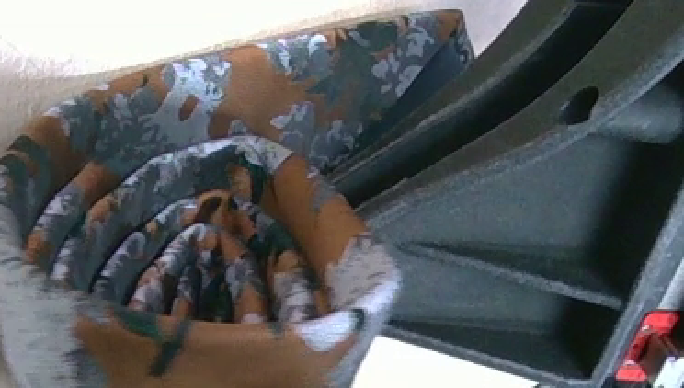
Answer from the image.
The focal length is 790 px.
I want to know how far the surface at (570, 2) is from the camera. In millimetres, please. 183mm
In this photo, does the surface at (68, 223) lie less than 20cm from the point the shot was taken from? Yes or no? Yes
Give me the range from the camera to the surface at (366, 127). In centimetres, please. 20.0cm
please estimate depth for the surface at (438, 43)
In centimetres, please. 21.2cm
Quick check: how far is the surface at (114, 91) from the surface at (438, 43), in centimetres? 9.4cm
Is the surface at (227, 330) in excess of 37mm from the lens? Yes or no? Yes
